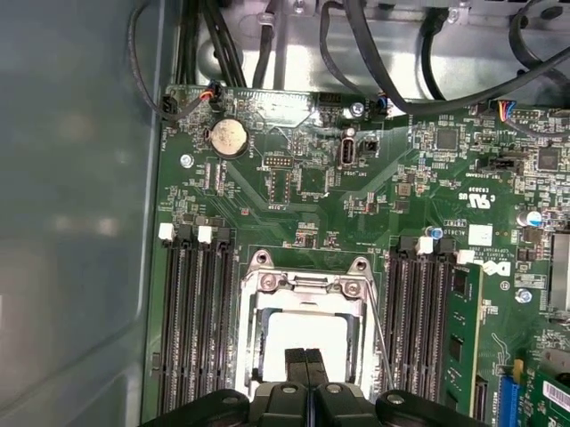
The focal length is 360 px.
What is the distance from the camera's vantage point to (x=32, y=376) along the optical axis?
0.114 m

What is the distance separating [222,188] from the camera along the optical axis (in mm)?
200

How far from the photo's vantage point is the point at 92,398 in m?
0.153

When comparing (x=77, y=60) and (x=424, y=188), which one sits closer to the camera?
(x=77, y=60)

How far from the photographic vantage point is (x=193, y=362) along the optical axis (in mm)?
197

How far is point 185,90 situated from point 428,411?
0.190 meters

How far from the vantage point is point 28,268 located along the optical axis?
4.30 inches

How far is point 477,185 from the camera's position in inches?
7.81

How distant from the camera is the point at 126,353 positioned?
0.182 meters

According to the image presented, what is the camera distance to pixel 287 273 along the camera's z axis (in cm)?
19.4

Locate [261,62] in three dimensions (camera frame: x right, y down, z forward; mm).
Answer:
(-13, -94, 214)

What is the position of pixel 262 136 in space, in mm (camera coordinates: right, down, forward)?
(-12, -46, 201)

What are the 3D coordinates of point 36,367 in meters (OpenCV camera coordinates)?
(-0.082, 0.050, 0.116)

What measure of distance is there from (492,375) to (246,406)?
0.167 meters

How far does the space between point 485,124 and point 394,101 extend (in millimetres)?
63

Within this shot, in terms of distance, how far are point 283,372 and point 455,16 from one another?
0.231 meters

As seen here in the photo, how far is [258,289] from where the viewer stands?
0.194m

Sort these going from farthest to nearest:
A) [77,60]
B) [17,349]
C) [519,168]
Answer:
[519,168], [77,60], [17,349]

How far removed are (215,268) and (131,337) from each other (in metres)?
0.057

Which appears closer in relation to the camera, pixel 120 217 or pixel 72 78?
pixel 72 78

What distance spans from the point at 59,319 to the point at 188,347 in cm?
8.4

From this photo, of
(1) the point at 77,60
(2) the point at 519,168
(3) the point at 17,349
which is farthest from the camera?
(2) the point at 519,168
